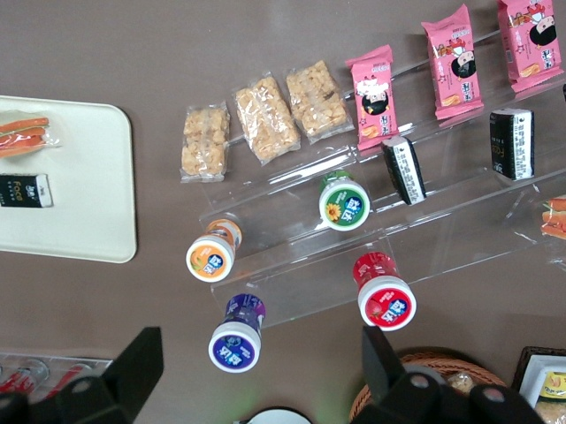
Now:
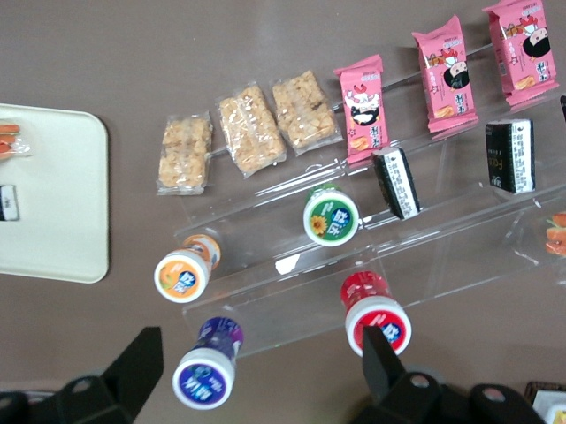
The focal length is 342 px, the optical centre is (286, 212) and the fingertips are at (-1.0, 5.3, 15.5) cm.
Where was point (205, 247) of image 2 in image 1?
[228, 231]
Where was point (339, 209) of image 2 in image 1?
[352, 198]
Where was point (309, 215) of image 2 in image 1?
[325, 204]
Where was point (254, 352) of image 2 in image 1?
[276, 323]
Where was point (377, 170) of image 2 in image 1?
[386, 158]
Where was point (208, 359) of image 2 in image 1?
[238, 331]
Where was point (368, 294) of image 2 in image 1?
[378, 273]
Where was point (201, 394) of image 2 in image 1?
[233, 360]
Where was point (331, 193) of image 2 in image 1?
[344, 184]
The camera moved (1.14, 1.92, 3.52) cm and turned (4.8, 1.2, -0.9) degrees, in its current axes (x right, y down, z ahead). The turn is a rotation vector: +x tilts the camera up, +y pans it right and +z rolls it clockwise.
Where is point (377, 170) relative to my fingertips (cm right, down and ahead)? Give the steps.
Same point in image 1: (386, 158)
Lens distortion: small
Corrected for the turn = (386, 158) rotated by (-4.8, -1.2, 0.9) degrees = (378, 189)
Shift in y = 189 − 170 = 19 px
Pixels from centre = 189 − 212 = -23 px
Depth = (focal length × move down − pixels from centre × move ahead) ÷ shift = (342 × 1.92 − (-23) × 3.52) ÷ 19 = (656.64 − (-80.96)) ÷ 19 = 737.6 ÷ 19 = 38.8 cm
Right of the camera = (x − centre x) × depth ÷ focal length = (377 − 286) × 38.8 ÷ 342 = 10.3 cm
Down from the camera = (y − centre y) × depth ÷ focal length = (170 − 212) × 38.8 ÷ 342 = -4.8 cm
Offset = (right, down, depth) − fingertips = (10.3, -4.8, 38.8) − (-1.0, 5.3, 15.5) = (11.3, -10.1, 23.3) cm
Between the fingers? no
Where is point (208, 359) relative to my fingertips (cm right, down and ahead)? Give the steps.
Same point in image 1: (238, 331)
Lens distortion: small
Corrected for the turn = (238, 331) rotated by (-4.8, -1.2, 0.9) degrees = (227, 364)
Shift in x = 227 − 208 = 19 px
Pixels from centre = 227 − 286 = -59 px
Depth = (focal length × move right − pixels from centre × move ahead) ÷ shift = (342 × 1.14 − (-59) × 3.52) ÷ 19 = (389.88 − (-207.68)) ÷ 19 = 597.56 ÷ 19 = 31.5 cm
Right of the camera ≈ -7.3 cm
Down from the camera ≈ 13.7 cm
Offset = (right, down, depth) − fingertips = (-7.3, 13.7, 31.5) − (-1.0, 5.3, 15.5) = (-6.3, 8.4, 16.0) cm
Between the fingers? no
